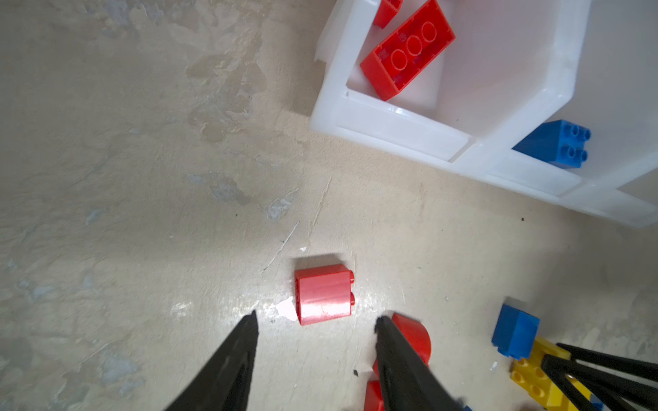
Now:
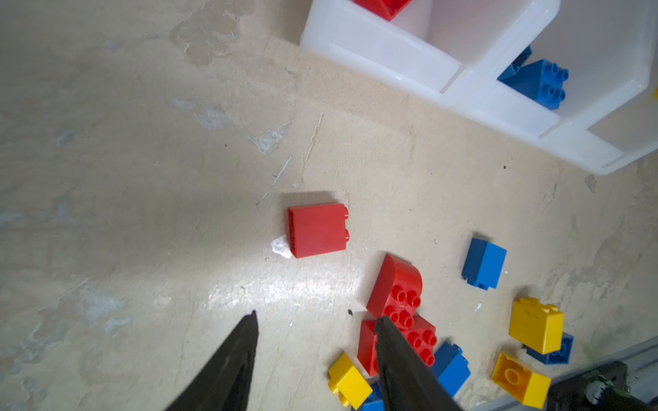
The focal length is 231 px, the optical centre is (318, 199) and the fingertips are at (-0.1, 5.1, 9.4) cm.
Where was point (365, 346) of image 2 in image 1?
[370, 406]
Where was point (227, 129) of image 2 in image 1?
[238, 199]
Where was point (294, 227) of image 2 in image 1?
[300, 289]
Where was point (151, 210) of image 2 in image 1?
[166, 279]
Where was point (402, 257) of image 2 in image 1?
[410, 316]
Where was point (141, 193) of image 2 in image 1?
[157, 263]
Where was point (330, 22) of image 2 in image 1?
[336, 110]
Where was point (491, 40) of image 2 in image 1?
[502, 118]
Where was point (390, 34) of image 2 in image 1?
[395, 115]
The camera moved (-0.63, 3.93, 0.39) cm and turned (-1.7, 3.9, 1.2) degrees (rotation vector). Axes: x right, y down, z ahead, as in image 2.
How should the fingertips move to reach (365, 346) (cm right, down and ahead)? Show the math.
Match in image 1: (370, 406)
Lens distortion: small
Corrected for the turn = (370, 406) rotated by (1.7, -3.9, -1.2) degrees = (357, 390)
Shift in y = 390 - 346 = 44 px
Pixels from centre = 390 - 199 = 191 px
Depth = (focal length * move down - pixels from centre * move ahead) / shift = (231 * 3.93 - 191 * 0.39) / 44 = (907.83 - 74.49) / 44 = 833.34 / 44 = 18.9 cm
Right of the camera ≈ 3.9 cm
Down from the camera ≈ 11.3 cm
From the fingertips = (right, down, depth) - fingertips = (3.9, 11.3, 18.9) - (-0.1, 5.1, 9.4) = (4.0, 6.2, 9.5) cm
Between the fingers? no
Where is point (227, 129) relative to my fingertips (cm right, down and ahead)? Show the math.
Match in image 1: (238, 199)
Lens distortion: small
Corrected for the turn = (238, 199) rotated by (1.7, -3.9, -1.2) degrees = (220, 194)
Shift in y = 194 - 129 = 65 px
Pixels from centre = 194 - 199 = -5 px
Depth = (focal length * move down - pixels from centre * move ahead) / shift = (231 * 3.93 - (-5) * 0.39) / 65 = (907.83 - (-1.95)) / 65 = 909.78 / 65 = 14.0 cm
Right of the camera ≈ -5.5 cm
Down from the camera ≈ -4.0 cm
From the fingertips = (right, down, depth) - fingertips = (-5.5, -4.0, 14.0) - (-0.1, 5.1, 9.4) = (-5.4, -9.1, 4.6) cm
Between the fingers? no
